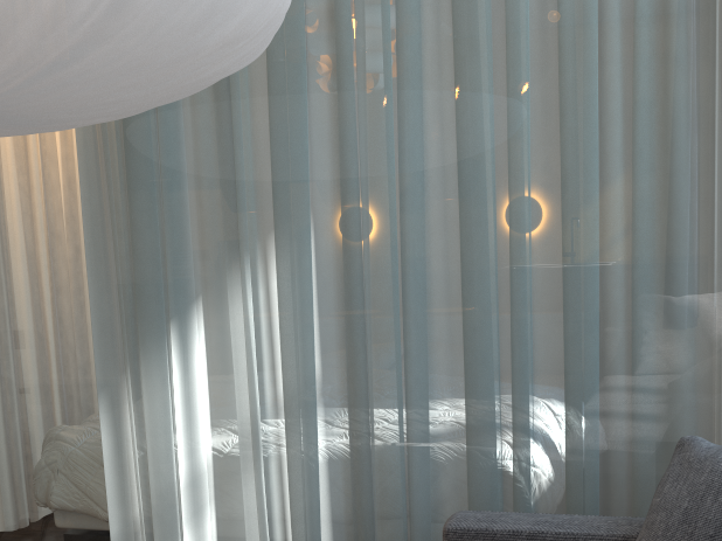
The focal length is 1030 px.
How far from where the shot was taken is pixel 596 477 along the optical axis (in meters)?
2.55

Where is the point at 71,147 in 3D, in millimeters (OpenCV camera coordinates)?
(-818, -343, 2970)

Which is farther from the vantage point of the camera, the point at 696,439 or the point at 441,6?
the point at 441,6

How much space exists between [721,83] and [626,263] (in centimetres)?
45

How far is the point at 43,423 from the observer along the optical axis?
3054 mm

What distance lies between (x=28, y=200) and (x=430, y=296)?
4.03ft

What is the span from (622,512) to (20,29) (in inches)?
72.6

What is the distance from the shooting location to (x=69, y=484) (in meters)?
3.04

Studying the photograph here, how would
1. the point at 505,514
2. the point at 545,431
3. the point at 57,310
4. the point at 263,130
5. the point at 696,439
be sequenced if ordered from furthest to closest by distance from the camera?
the point at 57,310 > the point at 263,130 > the point at 545,431 > the point at 505,514 > the point at 696,439

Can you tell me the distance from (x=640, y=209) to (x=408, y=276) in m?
0.59

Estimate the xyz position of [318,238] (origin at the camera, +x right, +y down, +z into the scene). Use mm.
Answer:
(-113, -81, 2753)

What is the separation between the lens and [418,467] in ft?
8.85

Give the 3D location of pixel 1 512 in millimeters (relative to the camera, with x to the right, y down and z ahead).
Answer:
(-1119, 747, 3122)

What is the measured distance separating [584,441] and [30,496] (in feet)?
5.50

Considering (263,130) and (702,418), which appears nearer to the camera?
(702,418)

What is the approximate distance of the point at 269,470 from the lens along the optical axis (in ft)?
9.29

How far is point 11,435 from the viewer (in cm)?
309

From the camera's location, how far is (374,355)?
272 centimetres

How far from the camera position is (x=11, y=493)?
3.11 m

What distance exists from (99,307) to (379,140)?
0.95 metres

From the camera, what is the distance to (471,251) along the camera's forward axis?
2.63m

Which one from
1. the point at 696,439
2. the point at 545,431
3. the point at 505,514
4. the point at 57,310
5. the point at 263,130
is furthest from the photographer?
the point at 57,310
